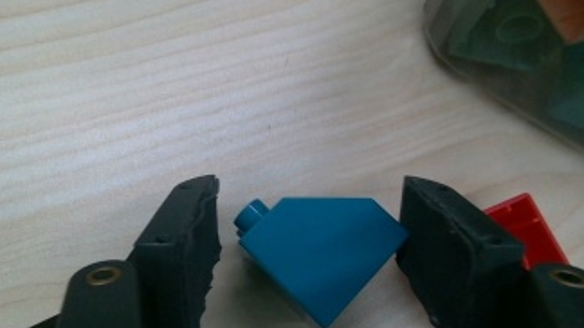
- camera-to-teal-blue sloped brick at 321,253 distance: 8.2 centimetres
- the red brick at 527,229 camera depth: 10.9 centimetres
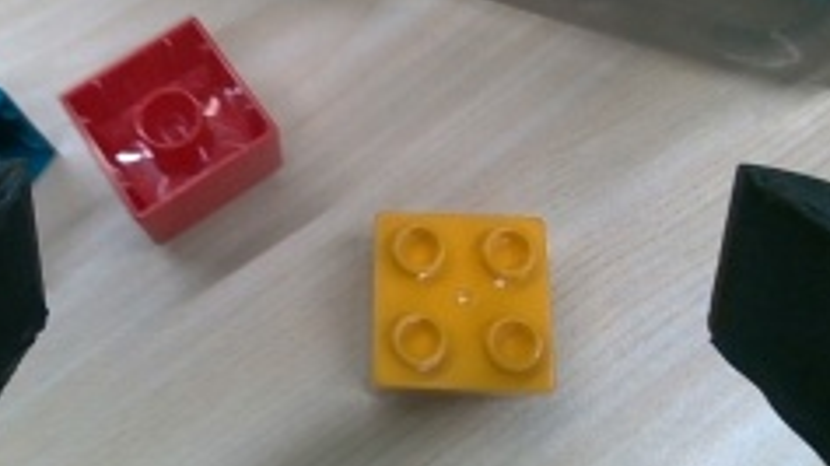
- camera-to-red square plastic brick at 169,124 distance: 15.6 centimetres
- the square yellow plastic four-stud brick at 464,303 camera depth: 13.7 centimetres
